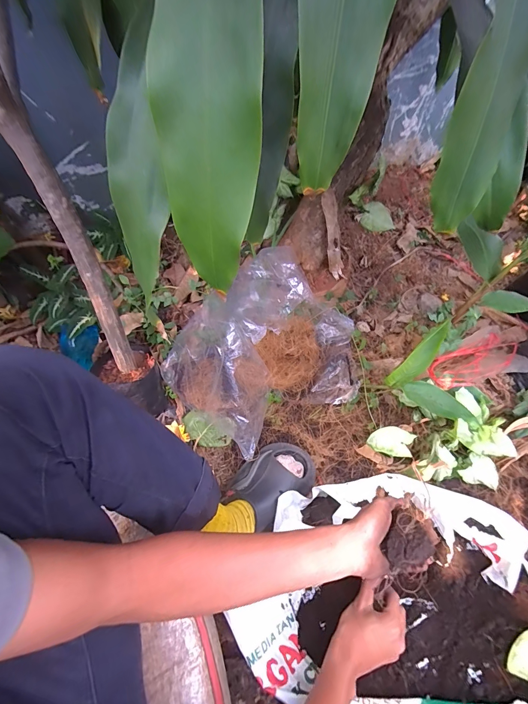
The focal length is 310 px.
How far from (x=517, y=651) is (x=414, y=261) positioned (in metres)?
0.82

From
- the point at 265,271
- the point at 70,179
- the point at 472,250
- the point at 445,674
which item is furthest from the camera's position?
the point at 70,179

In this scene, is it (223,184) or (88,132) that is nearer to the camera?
(223,184)

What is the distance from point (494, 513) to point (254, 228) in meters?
0.60

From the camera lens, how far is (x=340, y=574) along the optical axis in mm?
366

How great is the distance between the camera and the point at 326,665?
39.9 centimetres

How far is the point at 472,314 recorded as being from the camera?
0.61 m

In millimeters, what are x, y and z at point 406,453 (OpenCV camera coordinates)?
(244, 175, 533)

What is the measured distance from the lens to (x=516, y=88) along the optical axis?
323mm

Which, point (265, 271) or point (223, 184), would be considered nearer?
point (223, 184)

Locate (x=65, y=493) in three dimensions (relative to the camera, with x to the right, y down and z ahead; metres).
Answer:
(-0.195, 0.139, 0.305)

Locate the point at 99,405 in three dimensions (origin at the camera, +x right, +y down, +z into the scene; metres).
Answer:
(-0.174, 0.057, 0.329)

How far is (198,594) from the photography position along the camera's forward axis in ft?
1.05

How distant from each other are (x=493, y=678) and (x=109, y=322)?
0.82m

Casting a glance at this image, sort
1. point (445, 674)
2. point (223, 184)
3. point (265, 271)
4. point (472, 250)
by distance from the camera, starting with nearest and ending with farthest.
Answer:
point (223, 184) → point (445, 674) → point (472, 250) → point (265, 271)

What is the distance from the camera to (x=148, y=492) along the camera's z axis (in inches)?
14.99

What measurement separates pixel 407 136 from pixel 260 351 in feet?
2.95

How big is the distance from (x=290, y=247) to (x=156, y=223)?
0.45 meters

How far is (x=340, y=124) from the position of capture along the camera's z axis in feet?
0.95

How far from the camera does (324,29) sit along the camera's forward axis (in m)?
0.24

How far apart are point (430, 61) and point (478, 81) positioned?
0.79m

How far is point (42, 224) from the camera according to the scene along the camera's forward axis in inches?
35.90

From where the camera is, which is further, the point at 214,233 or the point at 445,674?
the point at 445,674
